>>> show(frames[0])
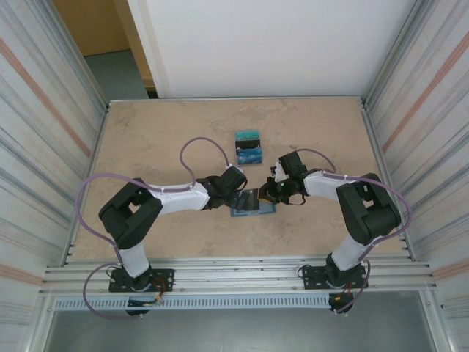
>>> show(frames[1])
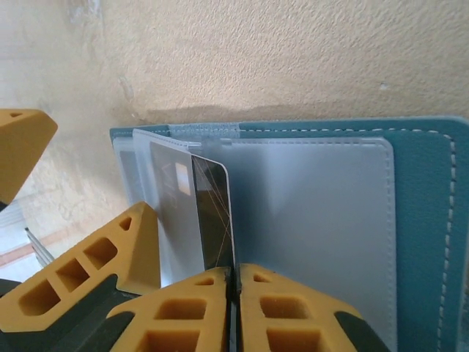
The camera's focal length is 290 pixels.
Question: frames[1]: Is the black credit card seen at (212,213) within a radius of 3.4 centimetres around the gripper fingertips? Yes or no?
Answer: yes

